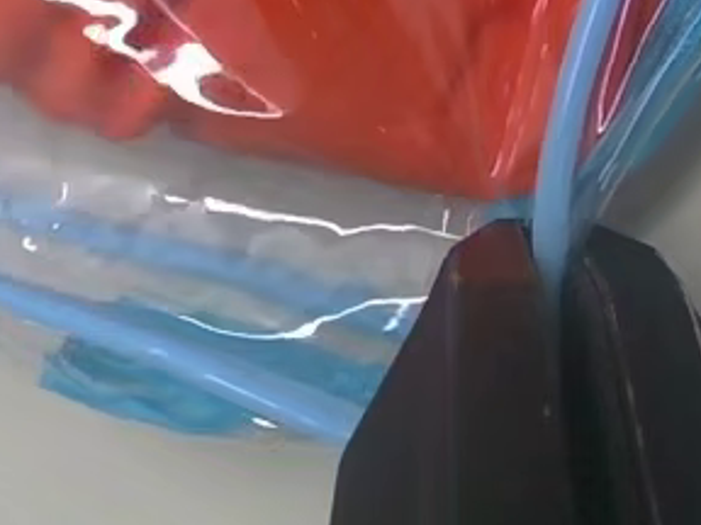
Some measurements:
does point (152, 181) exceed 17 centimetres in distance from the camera no
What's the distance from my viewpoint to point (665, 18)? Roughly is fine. 9 centimetres
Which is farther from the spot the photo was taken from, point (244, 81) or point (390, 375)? point (244, 81)
